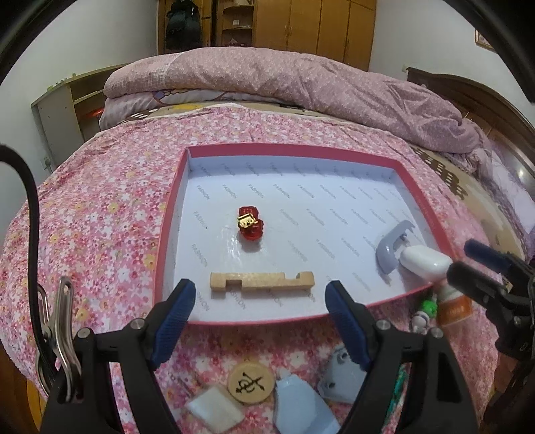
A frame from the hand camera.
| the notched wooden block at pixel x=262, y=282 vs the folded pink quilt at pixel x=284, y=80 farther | the folded pink quilt |
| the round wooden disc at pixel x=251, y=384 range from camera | 10 centimetres |
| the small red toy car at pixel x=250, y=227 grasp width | 2 centimetres |
